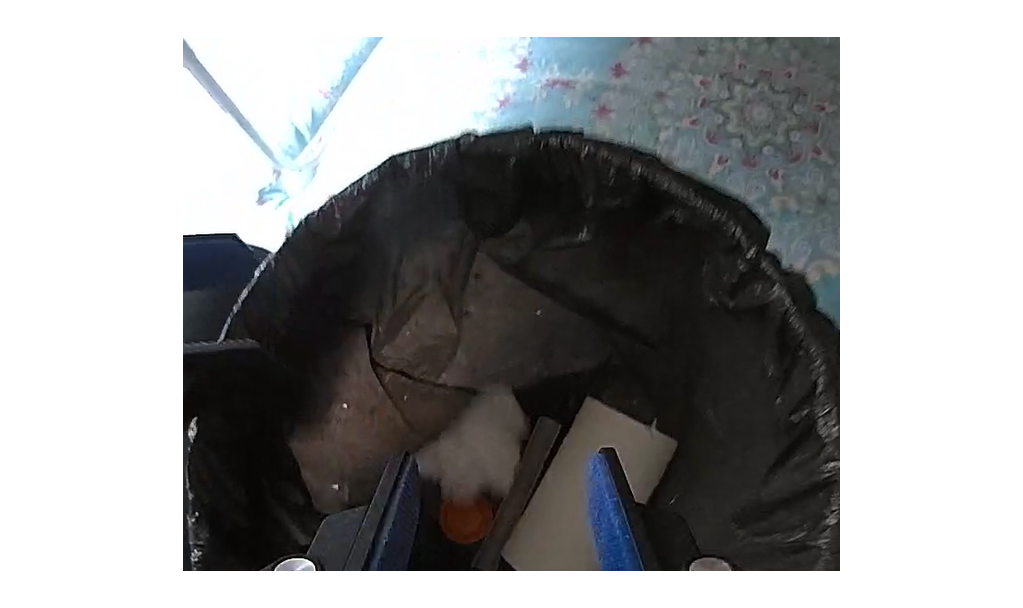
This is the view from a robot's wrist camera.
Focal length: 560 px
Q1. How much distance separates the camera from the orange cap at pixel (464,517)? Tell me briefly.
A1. Around 28.9 centimeters.

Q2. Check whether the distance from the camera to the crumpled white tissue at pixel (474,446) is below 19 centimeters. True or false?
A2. false

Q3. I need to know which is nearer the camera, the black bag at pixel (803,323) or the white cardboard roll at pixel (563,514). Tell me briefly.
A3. That's the black bag.

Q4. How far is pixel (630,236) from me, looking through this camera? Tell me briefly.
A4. 18.1 centimeters, roughly.

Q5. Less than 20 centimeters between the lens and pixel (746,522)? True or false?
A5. true

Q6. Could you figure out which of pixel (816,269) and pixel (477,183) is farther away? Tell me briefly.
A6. Pixel (816,269) is further.

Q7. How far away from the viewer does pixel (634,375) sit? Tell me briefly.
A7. It's about 27.3 centimeters away.

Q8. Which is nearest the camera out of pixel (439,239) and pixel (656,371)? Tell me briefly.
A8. Pixel (439,239).

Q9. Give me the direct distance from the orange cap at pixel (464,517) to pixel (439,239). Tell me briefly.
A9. Just about 15.9 centimeters.

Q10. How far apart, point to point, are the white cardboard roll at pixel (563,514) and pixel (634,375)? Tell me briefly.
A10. About 7.9 centimeters apart.

